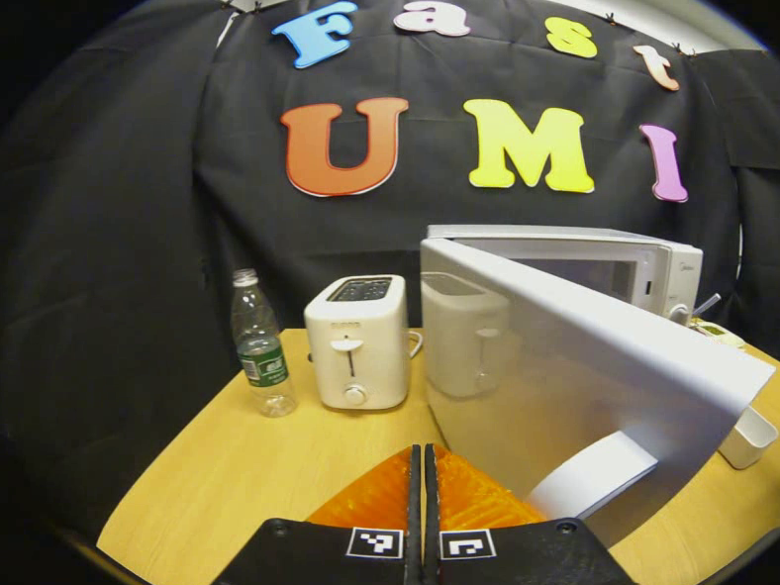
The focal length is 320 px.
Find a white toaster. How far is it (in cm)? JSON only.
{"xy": [353, 316], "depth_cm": 35.0}
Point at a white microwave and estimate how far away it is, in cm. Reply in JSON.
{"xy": [639, 268], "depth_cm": 35.6}
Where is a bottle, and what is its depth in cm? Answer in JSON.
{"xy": [252, 316], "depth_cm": 33.1}
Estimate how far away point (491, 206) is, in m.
0.694
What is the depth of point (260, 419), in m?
0.353
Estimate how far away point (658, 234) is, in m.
0.719
